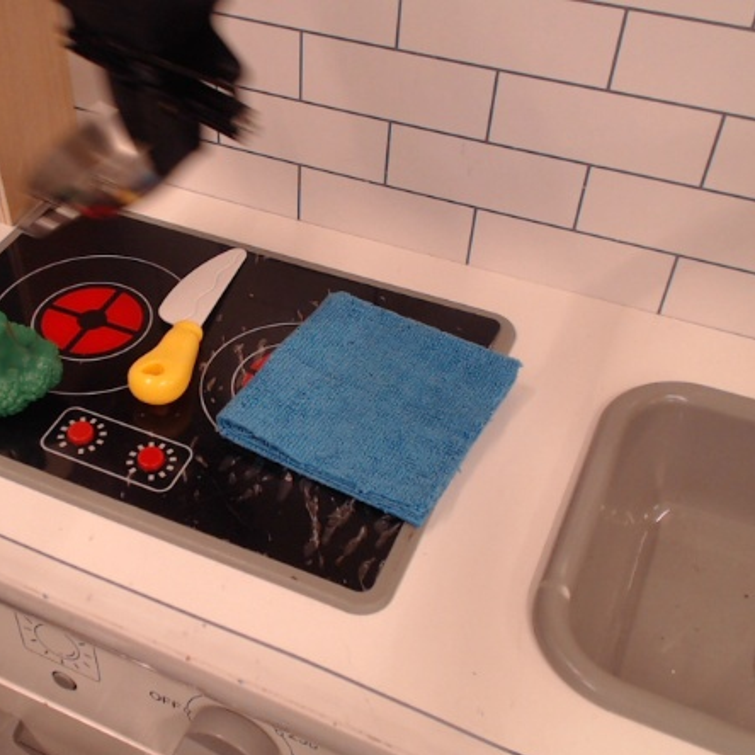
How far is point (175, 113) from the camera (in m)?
0.42
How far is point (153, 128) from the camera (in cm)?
42.8
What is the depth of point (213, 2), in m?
0.41
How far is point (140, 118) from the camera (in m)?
0.44
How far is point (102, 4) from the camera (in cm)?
39.7
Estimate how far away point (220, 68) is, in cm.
38.7
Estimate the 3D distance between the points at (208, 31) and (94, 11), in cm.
5.1
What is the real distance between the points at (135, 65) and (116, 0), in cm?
3.8
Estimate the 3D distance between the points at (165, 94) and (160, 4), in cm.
3.4
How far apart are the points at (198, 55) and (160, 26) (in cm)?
1.9
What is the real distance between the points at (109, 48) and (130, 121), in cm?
3.1
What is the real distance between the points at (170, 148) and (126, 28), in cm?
5.4
